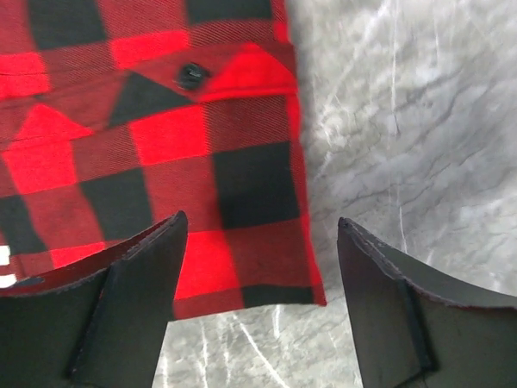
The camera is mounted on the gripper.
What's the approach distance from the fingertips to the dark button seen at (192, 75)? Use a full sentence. Looking down the gripper's axis, the fingertips are behind the dark button seen at (192, 75) by 53 millimetres.
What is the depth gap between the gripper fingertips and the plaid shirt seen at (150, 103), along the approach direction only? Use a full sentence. Along where the gripper points, the separation between its tips and the plaid shirt seen at (150, 103) is 47 millimetres.
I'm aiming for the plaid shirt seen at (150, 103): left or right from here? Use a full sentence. The lateral correction needed for the plaid shirt seen at (150, 103) is to the left.
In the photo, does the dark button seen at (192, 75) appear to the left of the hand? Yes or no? Yes
